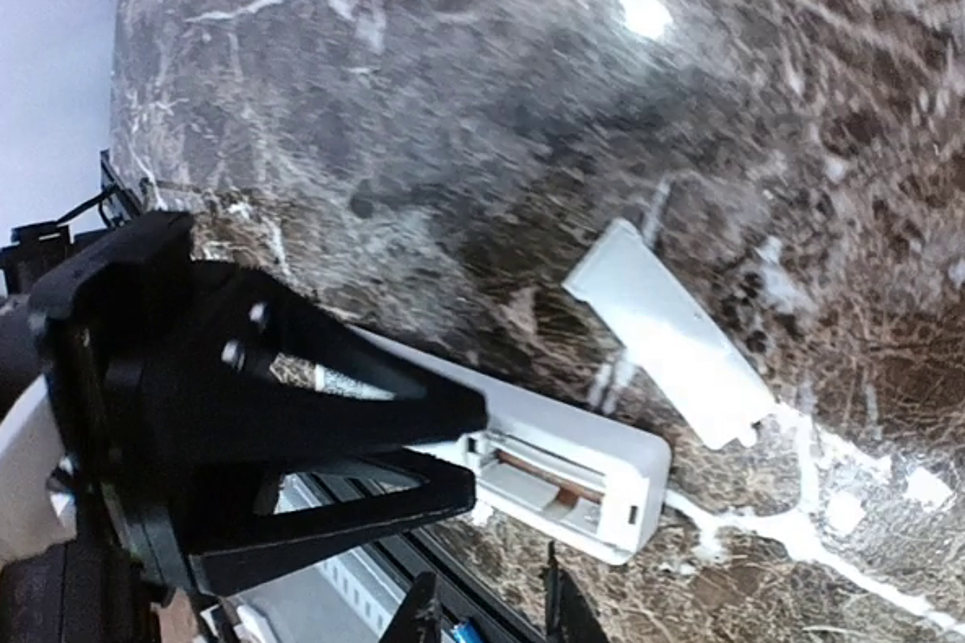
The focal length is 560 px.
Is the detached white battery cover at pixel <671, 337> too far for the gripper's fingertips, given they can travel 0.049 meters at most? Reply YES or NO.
YES.
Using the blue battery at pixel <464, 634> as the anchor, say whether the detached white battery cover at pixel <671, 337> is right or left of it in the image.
Right.
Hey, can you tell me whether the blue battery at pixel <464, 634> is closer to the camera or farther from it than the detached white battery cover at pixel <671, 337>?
Farther.
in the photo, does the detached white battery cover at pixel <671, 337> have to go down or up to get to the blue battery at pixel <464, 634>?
Down.
